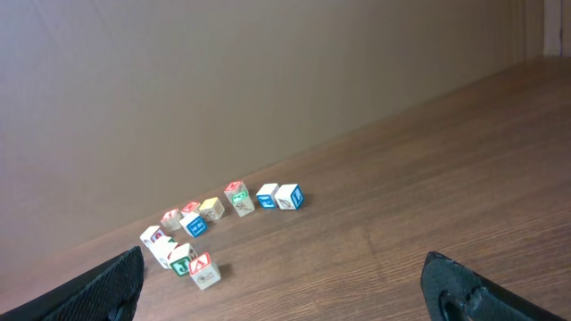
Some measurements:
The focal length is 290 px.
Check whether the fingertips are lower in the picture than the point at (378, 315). No.
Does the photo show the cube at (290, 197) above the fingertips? Yes.
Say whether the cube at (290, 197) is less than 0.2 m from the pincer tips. No.
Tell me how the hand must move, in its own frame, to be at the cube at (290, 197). Right 0.009 m, down 0.165 m, forward 0.306 m.
